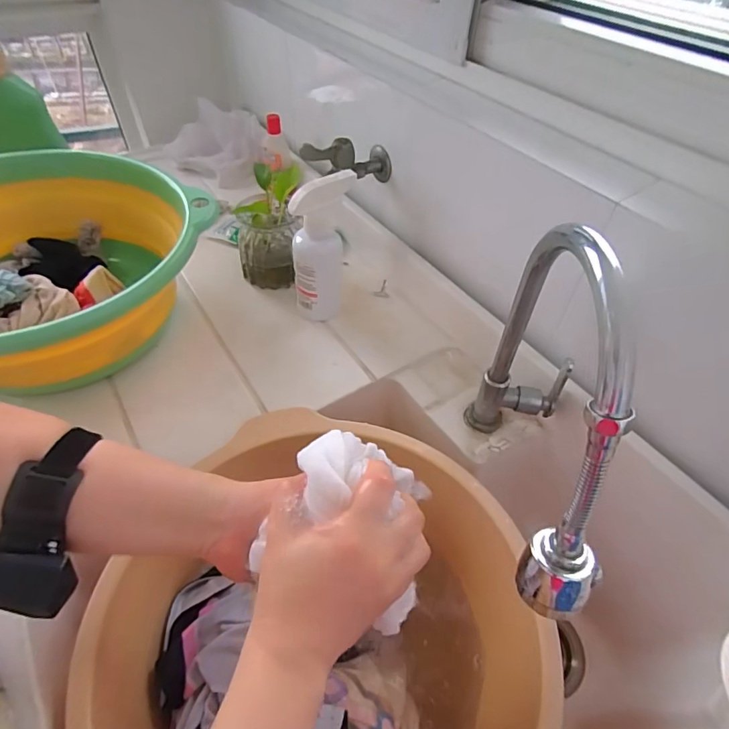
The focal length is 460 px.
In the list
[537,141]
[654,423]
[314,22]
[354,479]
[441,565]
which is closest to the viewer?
[354,479]

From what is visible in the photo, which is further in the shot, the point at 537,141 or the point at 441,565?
the point at 441,565

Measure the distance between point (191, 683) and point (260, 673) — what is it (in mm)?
236

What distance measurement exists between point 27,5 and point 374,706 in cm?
132.8

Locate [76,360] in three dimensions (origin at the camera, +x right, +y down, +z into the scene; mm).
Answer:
(-298, -4, 472)

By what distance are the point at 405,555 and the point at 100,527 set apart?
0.202 m

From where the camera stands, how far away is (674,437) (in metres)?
0.420

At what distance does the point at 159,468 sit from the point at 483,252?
466mm

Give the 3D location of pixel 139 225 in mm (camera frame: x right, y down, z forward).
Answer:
(-315, -195, 640)

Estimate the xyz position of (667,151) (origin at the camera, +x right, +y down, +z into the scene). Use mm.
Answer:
(273, -192, 412)

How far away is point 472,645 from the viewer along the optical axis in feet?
1.573

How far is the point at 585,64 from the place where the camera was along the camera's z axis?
443mm

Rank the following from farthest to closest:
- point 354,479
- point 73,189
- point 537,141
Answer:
1. point 73,189
2. point 537,141
3. point 354,479

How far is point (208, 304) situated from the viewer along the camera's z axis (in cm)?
65.9

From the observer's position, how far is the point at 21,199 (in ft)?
2.110

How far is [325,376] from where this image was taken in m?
0.555

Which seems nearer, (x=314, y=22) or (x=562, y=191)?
(x=562, y=191)

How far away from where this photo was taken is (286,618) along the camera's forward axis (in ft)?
0.851

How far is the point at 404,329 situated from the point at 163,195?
1.196ft

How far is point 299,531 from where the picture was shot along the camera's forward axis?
28.3 cm

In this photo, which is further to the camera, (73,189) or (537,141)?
(73,189)

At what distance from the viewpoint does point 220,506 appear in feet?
1.075

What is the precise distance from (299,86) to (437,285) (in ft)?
1.513
